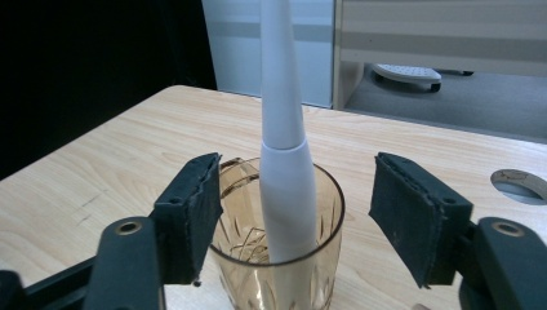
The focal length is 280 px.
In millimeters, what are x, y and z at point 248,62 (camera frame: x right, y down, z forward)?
(-135, -503, 1534)

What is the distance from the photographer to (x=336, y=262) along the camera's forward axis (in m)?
0.150

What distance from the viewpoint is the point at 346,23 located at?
1192mm

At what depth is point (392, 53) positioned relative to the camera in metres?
1.181

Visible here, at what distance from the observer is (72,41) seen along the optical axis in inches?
43.81

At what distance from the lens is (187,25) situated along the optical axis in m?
1.345

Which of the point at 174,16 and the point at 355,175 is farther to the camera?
the point at 174,16

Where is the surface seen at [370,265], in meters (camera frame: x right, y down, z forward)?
(0.077, 0.087, 0.220)

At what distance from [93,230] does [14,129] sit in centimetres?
109.4

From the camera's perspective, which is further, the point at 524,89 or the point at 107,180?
the point at 524,89

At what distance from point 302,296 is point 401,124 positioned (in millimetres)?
299

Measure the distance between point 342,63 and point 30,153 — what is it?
138.1 cm

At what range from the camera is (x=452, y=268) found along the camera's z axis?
0.242 feet

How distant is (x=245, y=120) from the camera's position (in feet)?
1.373

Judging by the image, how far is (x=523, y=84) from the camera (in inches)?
61.23

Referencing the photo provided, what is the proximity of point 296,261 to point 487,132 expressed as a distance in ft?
4.890

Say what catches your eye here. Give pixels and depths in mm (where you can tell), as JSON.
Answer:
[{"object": "amber glass cup", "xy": [321, 273]}, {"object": "white toothbrush", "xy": [284, 160], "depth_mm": 121}]

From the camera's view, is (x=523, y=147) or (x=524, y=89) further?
(x=524, y=89)
